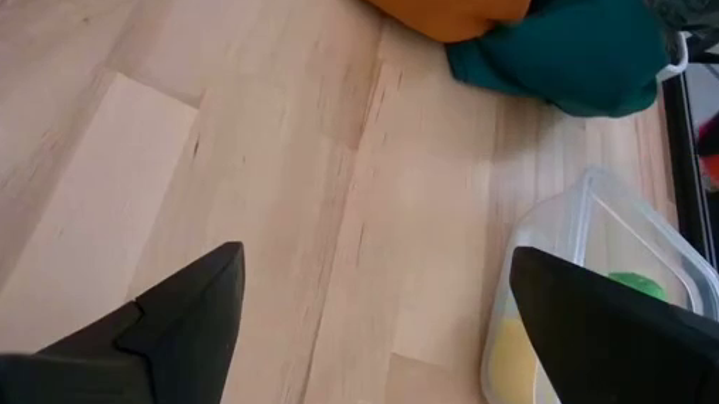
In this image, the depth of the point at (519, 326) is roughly 26.9 cm.
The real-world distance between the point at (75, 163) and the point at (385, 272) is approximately 16.6 cm.
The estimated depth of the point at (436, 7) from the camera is 30.5 cm.
